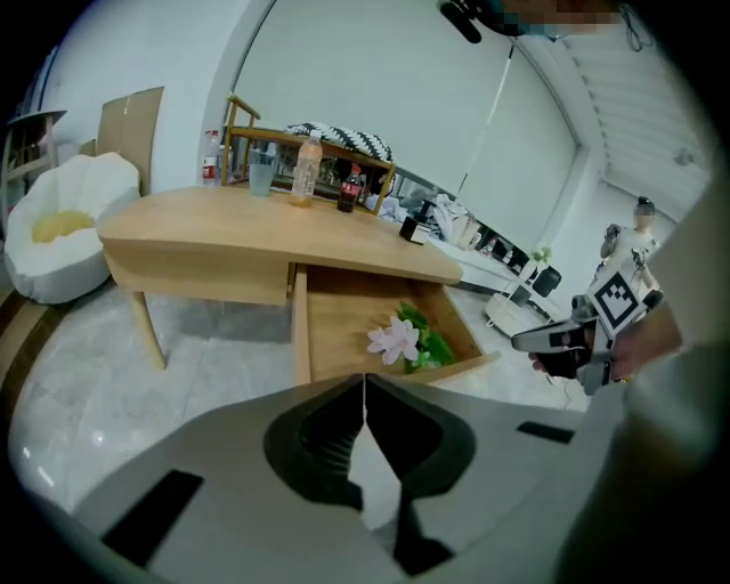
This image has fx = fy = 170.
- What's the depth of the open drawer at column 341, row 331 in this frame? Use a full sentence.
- The estimated depth of the open drawer at column 341, row 331 from the camera is 0.30 meters.
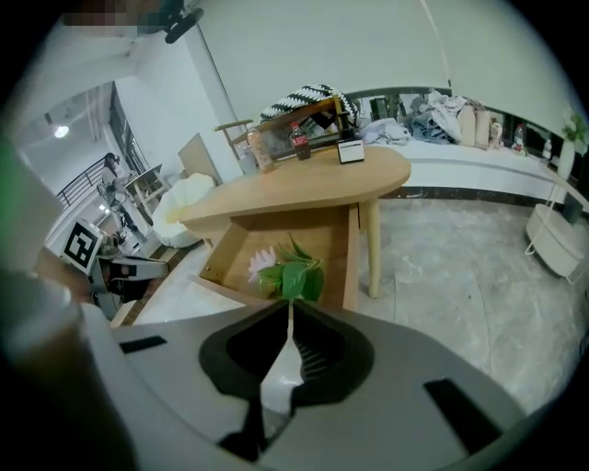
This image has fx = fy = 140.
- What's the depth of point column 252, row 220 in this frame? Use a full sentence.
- The estimated depth of point column 252, row 220 from the camera is 0.46 meters.
